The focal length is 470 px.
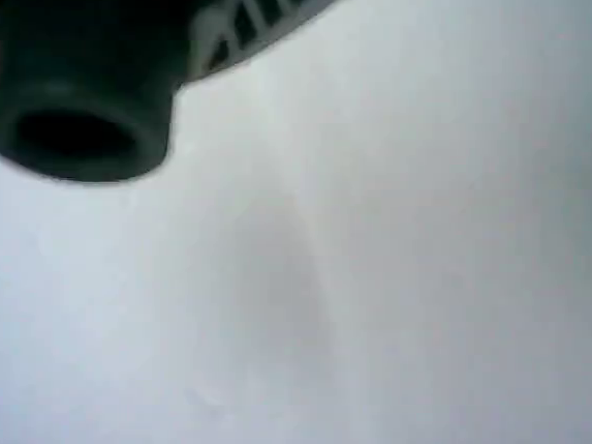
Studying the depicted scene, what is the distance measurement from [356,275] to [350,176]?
0.05 metres

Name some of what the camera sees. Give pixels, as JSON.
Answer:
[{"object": "rigid black sleeve", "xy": [72, 129]}]

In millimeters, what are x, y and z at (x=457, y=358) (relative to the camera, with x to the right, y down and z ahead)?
(75, 64, 221)

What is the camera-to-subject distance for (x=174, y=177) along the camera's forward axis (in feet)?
0.73

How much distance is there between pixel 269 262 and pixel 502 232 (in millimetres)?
109

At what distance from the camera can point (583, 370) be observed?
8.62 inches

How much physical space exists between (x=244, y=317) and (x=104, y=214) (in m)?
0.08

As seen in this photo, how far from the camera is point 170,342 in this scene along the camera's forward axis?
8.91 inches

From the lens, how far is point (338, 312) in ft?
0.73

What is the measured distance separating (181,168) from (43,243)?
76mm

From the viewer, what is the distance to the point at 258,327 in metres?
0.22

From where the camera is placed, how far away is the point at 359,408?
22.4cm

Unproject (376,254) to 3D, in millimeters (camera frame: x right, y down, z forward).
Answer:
(38, 15, 221)

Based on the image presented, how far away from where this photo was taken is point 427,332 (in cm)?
22.1

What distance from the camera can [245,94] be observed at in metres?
0.22
